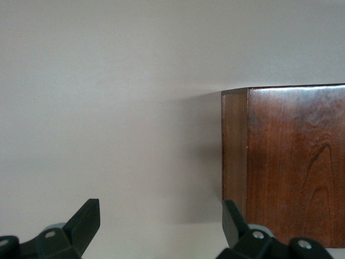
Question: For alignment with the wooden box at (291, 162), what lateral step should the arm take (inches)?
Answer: Around 9.4 inches right.

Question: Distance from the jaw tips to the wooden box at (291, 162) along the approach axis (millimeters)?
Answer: Estimated 243 millimeters.

